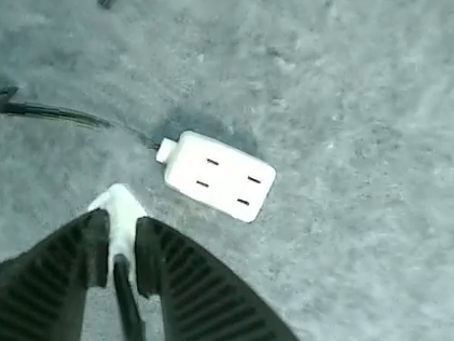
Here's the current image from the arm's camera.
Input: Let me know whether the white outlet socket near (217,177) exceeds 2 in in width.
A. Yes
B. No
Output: B.
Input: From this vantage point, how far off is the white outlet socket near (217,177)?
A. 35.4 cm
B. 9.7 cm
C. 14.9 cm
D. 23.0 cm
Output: D.
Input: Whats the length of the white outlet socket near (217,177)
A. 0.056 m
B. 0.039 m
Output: A.
